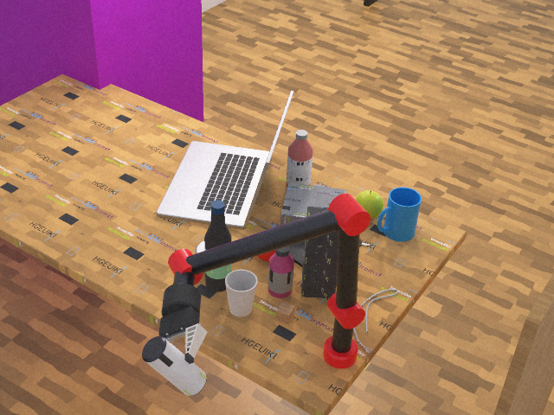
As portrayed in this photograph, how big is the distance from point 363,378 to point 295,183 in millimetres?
933

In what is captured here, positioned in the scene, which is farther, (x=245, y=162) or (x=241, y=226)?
(x=245, y=162)

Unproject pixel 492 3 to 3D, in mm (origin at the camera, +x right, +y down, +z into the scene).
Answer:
(1423, -1343, 5234)

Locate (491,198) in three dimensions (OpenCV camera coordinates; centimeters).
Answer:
(95.5, -4.1, 354.1)

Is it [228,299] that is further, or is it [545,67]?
[545,67]

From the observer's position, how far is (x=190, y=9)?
9.006ft

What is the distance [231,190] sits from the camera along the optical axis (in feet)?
6.894

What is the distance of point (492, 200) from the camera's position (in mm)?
3531

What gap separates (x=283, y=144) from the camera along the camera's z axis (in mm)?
3813

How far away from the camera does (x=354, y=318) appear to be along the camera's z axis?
1571 millimetres

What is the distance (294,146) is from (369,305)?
0.490m

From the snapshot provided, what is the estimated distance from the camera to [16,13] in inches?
100.82

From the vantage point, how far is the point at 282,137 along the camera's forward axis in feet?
12.665

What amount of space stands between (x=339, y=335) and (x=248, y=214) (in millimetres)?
469

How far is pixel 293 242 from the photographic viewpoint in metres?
1.477

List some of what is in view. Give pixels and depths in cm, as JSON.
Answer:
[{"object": "box", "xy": [319, 263], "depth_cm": 174.9}, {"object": "cup", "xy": [241, 291], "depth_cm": 169.6}]

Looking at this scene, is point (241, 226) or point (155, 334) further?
point (155, 334)

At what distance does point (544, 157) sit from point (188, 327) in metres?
2.788
